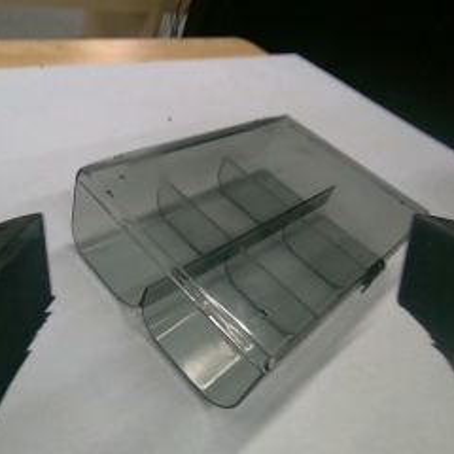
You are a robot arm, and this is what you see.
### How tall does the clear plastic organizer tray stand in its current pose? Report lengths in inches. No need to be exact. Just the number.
2

